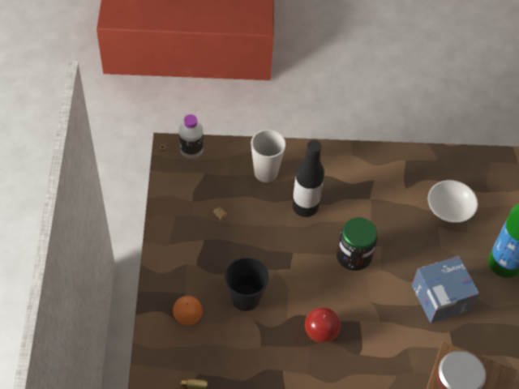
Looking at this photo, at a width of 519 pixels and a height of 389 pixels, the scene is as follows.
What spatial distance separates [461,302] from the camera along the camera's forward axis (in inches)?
77.46

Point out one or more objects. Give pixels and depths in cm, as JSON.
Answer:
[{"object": "bowl", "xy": [452, 201], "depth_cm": 217.1}, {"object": "box", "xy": [444, 289], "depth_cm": 196.4}]

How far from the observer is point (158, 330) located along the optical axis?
6.477ft

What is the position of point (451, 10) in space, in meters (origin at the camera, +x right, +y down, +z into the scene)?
(0.688, -0.659, 3.429)

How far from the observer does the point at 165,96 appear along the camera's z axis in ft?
10.39

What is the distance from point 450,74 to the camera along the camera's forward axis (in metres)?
3.27

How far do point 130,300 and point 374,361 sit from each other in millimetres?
1005

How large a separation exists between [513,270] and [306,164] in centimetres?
49.9

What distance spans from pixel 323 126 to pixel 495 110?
0.58 metres

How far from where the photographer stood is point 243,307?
1984 millimetres

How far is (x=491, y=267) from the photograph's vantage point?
2.08m

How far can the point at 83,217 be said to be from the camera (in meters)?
2.20

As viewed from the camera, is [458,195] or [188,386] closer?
[188,386]

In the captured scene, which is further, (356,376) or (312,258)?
(312,258)

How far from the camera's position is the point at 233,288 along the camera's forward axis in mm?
2022

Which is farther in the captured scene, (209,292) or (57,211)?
(209,292)

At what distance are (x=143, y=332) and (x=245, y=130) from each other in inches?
49.29

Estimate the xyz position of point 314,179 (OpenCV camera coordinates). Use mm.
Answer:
(115, -32, 2017)
